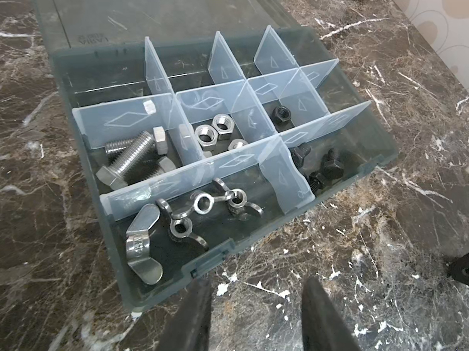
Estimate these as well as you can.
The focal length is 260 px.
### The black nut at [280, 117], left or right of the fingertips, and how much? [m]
0.031 meters right to line up with the black nut at [280, 117].

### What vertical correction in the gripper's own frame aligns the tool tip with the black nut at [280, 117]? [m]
The up/down offset of the black nut at [280, 117] from the tool axis, in the end effector's frame, is 0.028 meters down.

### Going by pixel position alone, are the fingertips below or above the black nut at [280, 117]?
In the camera image, the fingertips are below the black nut at [280, 117].

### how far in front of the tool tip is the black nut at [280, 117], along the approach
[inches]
About 9.4 inches along the axis.

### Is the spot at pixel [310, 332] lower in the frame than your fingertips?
Yes.

